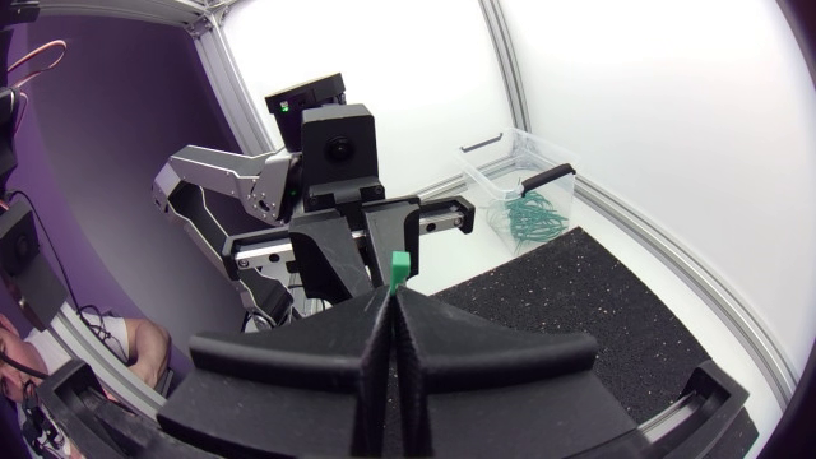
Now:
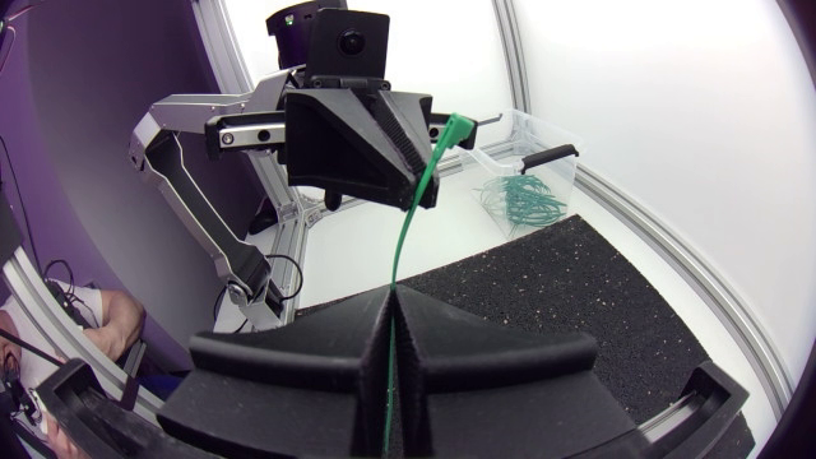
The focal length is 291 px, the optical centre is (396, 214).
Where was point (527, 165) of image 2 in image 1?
[526, 188]
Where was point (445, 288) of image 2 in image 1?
[457, 307]
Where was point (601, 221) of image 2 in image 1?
[602, 230]
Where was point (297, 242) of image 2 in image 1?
hidden
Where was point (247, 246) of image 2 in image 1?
[271, 280]
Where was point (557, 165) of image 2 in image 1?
[557, 181]
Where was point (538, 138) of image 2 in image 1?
[538, 155]
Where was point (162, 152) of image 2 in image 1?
[184, 195]
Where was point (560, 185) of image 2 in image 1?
[561, 199]
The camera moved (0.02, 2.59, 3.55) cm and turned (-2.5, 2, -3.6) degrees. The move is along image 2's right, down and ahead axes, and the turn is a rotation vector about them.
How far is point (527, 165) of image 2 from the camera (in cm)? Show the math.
Match in image 1: (526, 188)
Lens distortion: too large to triangulate
Estimated depth ≈ 40.2 cm
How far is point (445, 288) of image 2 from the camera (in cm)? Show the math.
Match in image 1: (457, 307)
Lens distortion: small
Corrected for the turn = (457, 307) rotated by (2.5, -2, 3.6) degrees = (440, 296)
Parallax in y = 296 - 288 = 8 px, too small to triangulate
Estimated depth ≈ 46.4 cm
